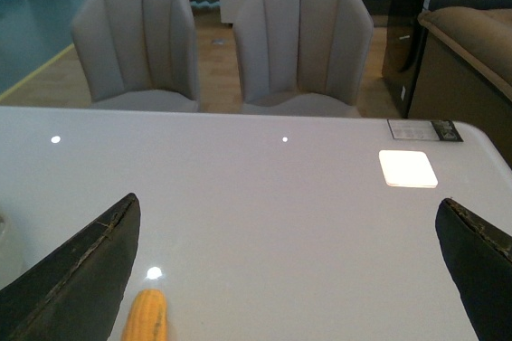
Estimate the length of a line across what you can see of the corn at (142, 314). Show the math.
Physical size ≈ 4.0 cm
Endpoints: (128, 314), (166, 314)
Size in pixels = 166 - 128 = 38 px
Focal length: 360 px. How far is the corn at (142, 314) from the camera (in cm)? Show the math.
Distance = focal length * physical size / size in pixels = 360 * 4.0 / 38 = 37.9 cm
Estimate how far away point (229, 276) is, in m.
0.47
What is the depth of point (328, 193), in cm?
60.9
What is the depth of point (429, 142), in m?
0.73
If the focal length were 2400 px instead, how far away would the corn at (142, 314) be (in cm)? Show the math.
Distance = focal length * physical size / size in pixels = 2400 * 4.0 / 38 = 252.6 cm
